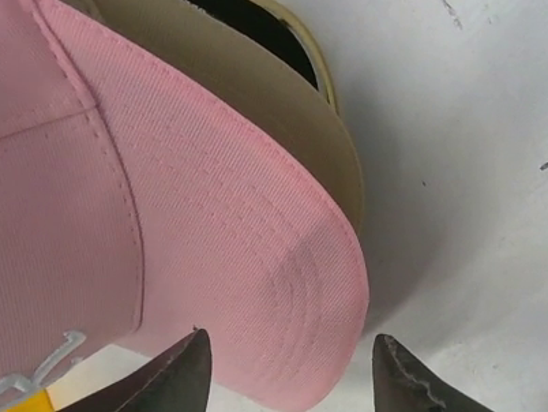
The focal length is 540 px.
<question>How far is the pink hat at column 40, row 197 from me, looking through this camera in cm? Round it.</question>
<answer>15</answer>
<question>how far forward along the approach axis is the tan hat at column 217, row 45 relative to the finger tips
Measure in cm. Round it.</question>
<answer>8</answer>
<question>can u tell if the tan hat at column 217, row 45 is left or right of gripper</question>
<answer>left</answer>
<question>You're trying to reach the pink hat at column 40, row 197. Move left or right?</question>
<answer>left</answer>
